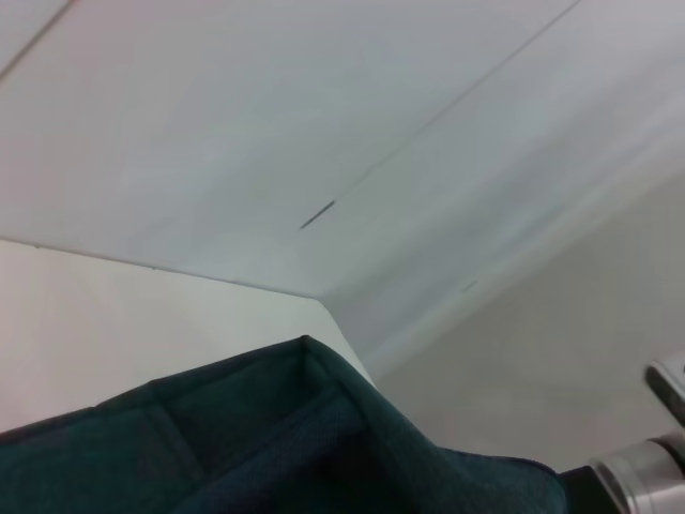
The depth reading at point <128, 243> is 53.3 cm.
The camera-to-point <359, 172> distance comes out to 63.1 cm.
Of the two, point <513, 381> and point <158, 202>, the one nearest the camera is point <158, 202>.
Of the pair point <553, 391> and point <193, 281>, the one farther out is point <553, 391>.
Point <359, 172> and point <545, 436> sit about 100.2 cm from each other.
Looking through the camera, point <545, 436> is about 141.1 cm away.
